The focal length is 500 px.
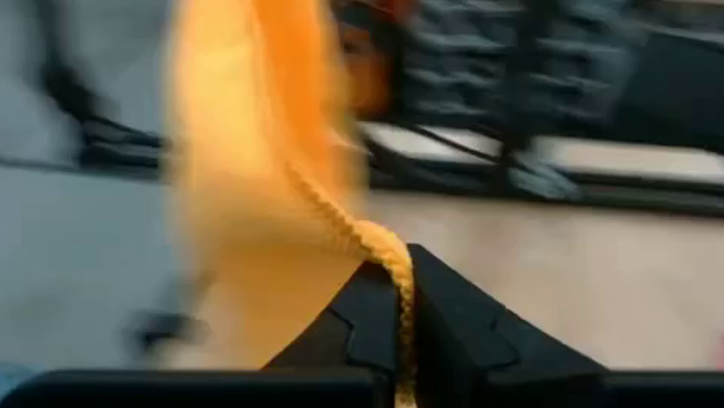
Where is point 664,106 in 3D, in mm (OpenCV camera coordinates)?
(1143, -371, 1914)

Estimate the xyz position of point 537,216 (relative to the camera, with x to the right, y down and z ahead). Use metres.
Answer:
(0.231, 0.016, 0.674)

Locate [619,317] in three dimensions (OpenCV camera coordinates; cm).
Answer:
(27.2, 11.9, 54.6)

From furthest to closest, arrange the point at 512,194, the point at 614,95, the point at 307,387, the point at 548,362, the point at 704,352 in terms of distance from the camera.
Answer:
1. the point at 614,95
2. the point at 512,194
3. the point at 704,352
4. the point at 548,362
5. the point at 307,387

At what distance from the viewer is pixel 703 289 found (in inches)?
23.00

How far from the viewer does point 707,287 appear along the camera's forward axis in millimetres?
587

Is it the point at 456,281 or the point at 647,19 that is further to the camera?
the point at 647,19

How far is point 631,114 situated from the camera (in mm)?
1977

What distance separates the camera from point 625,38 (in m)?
2.023

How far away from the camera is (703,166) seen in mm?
765

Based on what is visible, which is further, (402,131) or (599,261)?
(402,131)

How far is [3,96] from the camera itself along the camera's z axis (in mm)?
2423

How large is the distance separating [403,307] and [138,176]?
70.1cm

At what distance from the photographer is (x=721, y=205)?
68.4cm

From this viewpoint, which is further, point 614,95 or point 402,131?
point 614,95

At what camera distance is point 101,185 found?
2.267ft

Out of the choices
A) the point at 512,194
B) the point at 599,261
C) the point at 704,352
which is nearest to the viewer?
the point at 704,352

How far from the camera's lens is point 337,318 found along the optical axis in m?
0.072

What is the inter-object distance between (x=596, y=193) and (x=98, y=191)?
0.685m

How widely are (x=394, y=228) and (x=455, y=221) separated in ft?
0.271

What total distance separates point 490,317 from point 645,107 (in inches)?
86.38

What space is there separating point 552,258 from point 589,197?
0.133m
